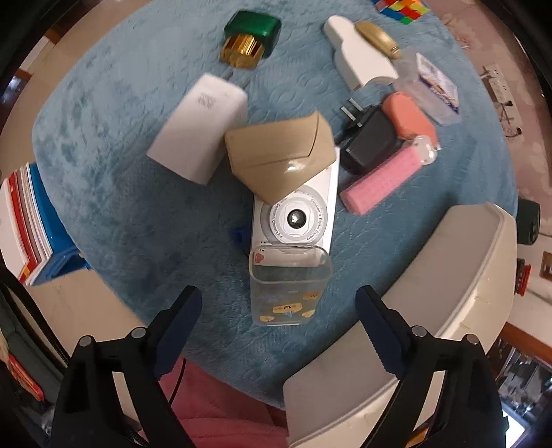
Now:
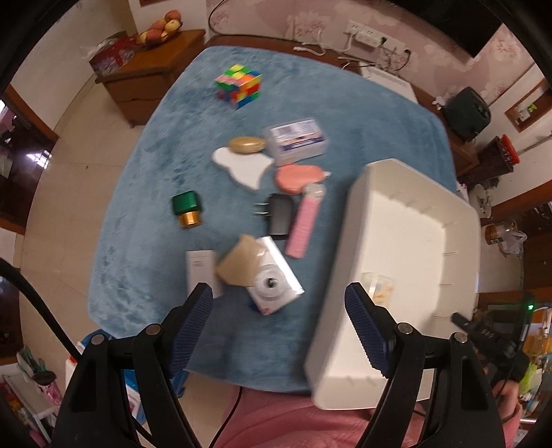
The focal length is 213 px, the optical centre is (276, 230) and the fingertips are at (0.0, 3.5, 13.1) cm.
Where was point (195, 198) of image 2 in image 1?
[274, 29]
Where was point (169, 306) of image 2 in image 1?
[118, 157]
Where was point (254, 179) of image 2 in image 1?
[365, 74]
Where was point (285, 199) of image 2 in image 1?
[389, 127]
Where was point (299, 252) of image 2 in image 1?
[367, 205]
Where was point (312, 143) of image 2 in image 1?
[446, 104]
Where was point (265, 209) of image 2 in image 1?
[356, 116]
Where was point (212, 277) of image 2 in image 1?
[214, 138]
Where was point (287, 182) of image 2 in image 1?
[399, 112]
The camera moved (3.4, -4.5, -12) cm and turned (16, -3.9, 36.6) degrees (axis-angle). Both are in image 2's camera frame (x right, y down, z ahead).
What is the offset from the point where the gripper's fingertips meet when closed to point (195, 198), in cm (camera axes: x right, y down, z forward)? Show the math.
Match in image 1: (274, 29)
Lens distortion: too large to triangulate
Estimated depth ≈ 25.5 cm
Right of the camera ≈ -10.3 cm
Down from the camera ≈ -4.1 cm
Offset = (right, down, depth) − fingertips = (-10.3, -4.1, 25.5) − (0.0, 3.5, 13.1) = (-10.3, -7.6, 12.4) cm
Would closing now pinch that exact spot? no
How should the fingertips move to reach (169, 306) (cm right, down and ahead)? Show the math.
Match in image 1: (118, 157)
Lens distortion: too large to triangulate
Estimated depth ≈ 25.1 cm
Right of the camera ≈ -14.7 cm
Down from the camera ≈ 10.4 cm
Offset = (right, down, depth) − fingertips = (-14.7, 10.4, 25.1) − (0.0, 3.5, 13.1) = (-14.7, 6.9, 12.0) cm
Would closing now pinch that exact spot? no
